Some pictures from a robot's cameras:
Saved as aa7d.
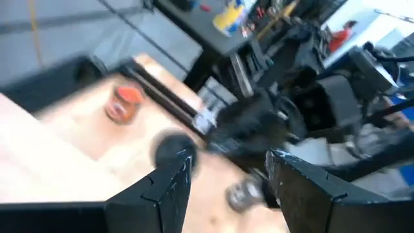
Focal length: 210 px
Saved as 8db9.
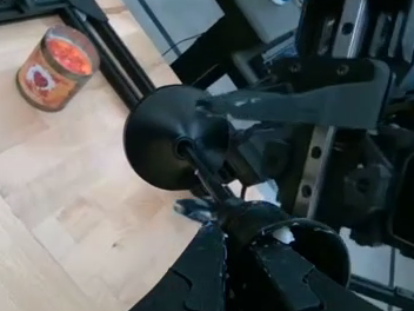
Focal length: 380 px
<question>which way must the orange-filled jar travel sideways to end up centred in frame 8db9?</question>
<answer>right</answer>
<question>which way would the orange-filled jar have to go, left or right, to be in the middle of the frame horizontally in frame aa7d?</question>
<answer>right</answer>
